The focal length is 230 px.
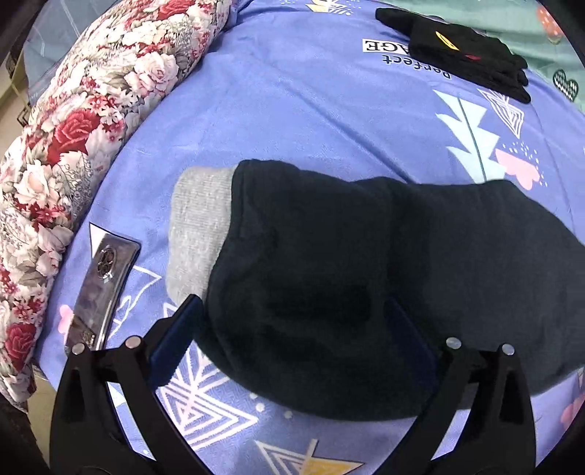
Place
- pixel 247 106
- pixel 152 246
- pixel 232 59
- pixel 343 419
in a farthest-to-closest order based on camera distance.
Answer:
pixel 232 59 → pixel 247 106 → pixel 152 246 → pixel 343 419

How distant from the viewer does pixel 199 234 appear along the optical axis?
11.8cm

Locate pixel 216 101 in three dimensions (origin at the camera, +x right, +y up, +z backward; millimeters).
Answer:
(-92, 160, -229)

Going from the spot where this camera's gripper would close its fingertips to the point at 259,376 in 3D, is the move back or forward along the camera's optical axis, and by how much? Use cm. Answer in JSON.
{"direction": "back", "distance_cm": 2.8}

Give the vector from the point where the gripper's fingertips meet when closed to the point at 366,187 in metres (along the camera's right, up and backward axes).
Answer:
(0.046, 0.063, -0.001)

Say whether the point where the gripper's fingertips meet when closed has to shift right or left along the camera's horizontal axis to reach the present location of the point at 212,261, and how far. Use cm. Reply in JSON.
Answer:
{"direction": "left", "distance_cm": 4.3}

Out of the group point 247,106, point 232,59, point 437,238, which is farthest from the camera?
point 232,59

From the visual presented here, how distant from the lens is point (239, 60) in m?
0.25

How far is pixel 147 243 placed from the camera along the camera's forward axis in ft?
0.58

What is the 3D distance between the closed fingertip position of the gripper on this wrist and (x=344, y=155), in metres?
0.12

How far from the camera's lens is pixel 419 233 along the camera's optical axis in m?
0.12

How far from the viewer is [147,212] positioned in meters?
0.19

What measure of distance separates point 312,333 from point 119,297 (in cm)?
17.4

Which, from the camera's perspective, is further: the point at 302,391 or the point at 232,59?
the point at 232,59

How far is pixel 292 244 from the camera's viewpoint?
4.60 inches

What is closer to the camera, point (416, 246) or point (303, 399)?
point (303, 399)

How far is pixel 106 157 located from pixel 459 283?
14.56 inches

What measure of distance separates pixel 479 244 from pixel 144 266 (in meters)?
0.27

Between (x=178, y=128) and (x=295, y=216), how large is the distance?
0.21 m

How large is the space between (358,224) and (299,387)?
0.10 m

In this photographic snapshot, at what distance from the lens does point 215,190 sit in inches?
4.62

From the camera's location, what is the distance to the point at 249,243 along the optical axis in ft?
0.38

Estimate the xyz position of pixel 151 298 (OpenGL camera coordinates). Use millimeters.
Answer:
(-113, -53, -151)

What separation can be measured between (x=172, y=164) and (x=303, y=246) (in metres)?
0.18

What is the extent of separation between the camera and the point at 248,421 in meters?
0.10

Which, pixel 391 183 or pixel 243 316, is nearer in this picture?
pixel 243 316

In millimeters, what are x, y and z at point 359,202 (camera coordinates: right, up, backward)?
(38, 18, -124)
